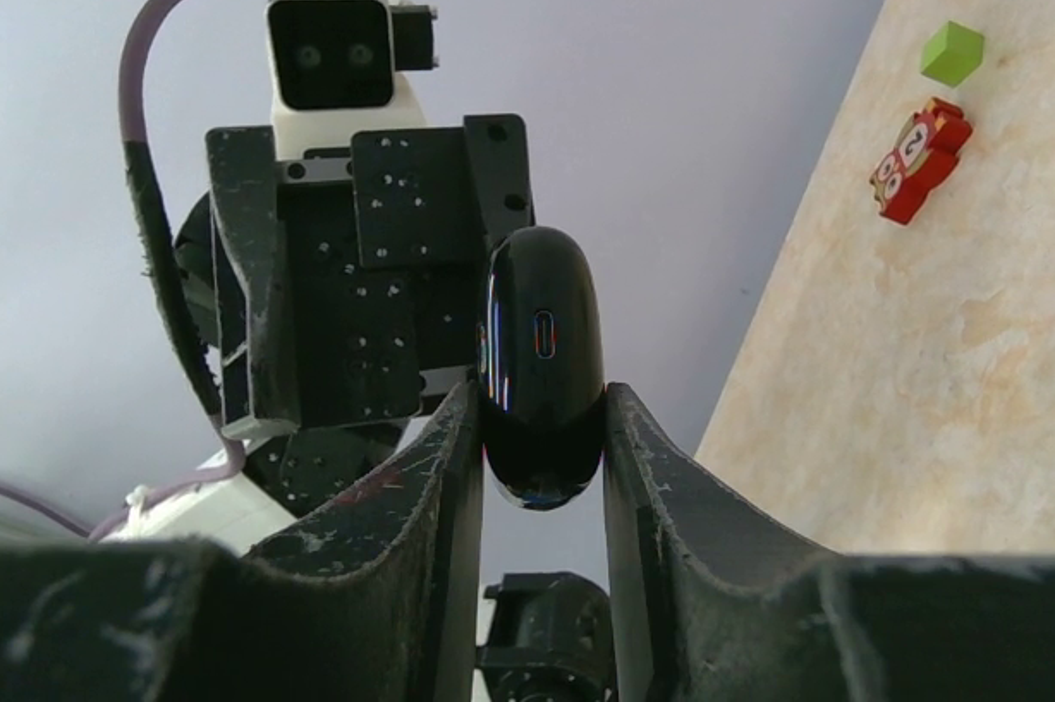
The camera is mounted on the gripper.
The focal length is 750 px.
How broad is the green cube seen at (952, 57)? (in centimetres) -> Roughly 3.3 centimetres
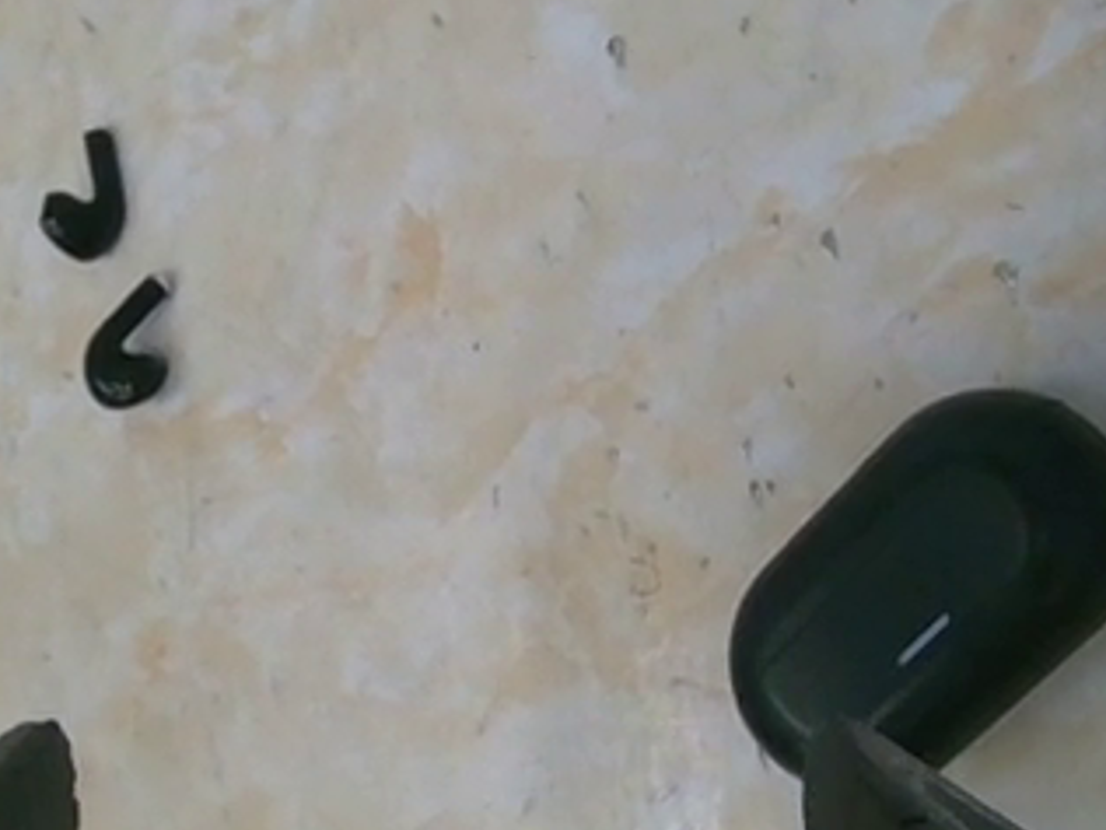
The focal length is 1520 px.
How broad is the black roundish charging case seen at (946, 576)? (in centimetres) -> Roughly 3.8 centimetres
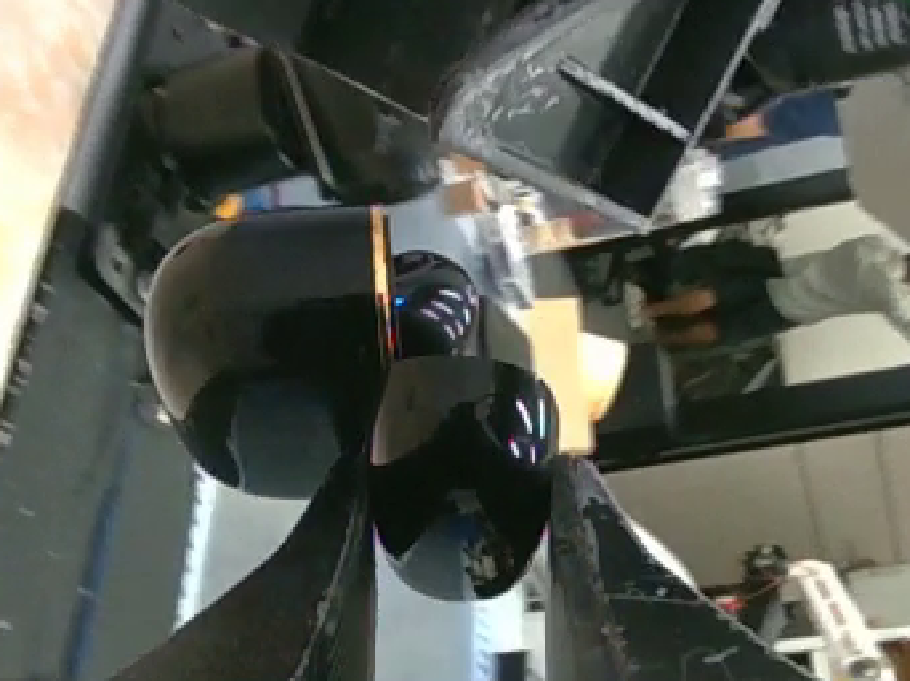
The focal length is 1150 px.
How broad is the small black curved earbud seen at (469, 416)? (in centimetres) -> Roughly 2.0 centimetres
